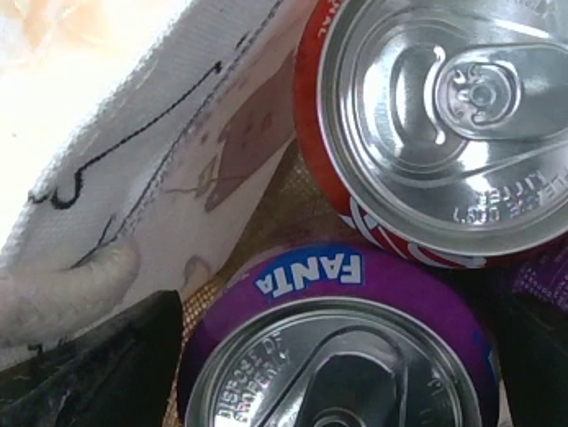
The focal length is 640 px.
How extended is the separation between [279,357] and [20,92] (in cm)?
16.3

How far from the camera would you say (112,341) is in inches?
4.50

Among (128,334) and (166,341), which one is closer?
(128,334)

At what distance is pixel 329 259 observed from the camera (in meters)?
0.119

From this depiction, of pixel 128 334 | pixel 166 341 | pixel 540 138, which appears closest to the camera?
pixel 540 138

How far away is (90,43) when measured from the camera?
0.225 meters

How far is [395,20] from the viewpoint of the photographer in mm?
101

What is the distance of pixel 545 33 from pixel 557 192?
2.5 centimetres

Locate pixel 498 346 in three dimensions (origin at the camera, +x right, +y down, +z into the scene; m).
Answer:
(0.049, 0.030, 0.141)

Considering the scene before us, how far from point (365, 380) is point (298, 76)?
0.174 feet

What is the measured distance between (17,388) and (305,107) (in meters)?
0.061

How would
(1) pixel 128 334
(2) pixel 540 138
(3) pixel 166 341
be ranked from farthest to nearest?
(3) pixel 166 341
(1) pixel 128 334
(2) pixel 540 138

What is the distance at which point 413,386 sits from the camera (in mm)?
108

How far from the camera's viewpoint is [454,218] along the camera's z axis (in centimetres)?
10.3

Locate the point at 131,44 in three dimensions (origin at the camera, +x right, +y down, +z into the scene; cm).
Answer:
(-5.1, -5.7, 22.4)

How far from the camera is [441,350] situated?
0.356ft

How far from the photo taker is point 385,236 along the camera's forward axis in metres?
0.114

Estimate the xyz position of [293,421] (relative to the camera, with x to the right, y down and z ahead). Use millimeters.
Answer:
(2, 36, 110)

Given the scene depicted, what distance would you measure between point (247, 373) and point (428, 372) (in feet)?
0.102

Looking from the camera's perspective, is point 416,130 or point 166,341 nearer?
point 416,130

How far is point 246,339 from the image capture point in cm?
11.3

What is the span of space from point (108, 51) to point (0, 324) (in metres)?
0.152
